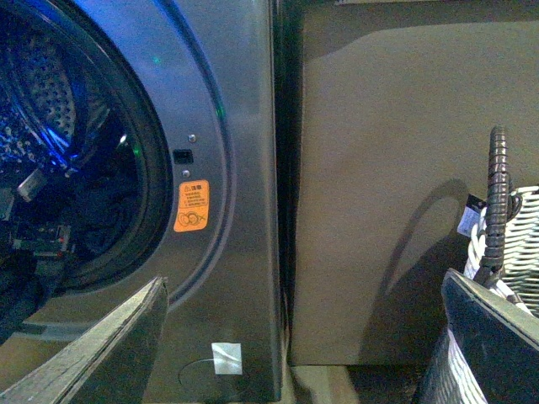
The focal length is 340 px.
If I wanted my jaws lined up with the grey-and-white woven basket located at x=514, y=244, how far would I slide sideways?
9.9 in right
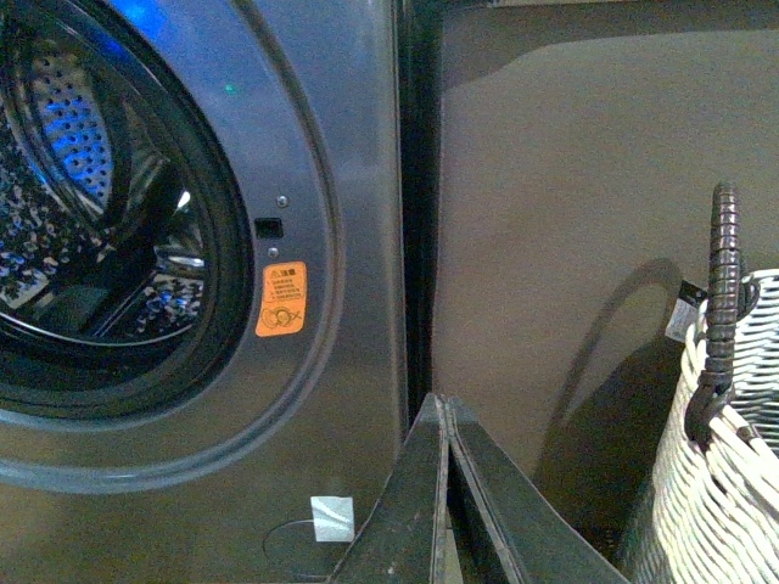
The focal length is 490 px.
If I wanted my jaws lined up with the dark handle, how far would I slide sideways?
5.8 in right
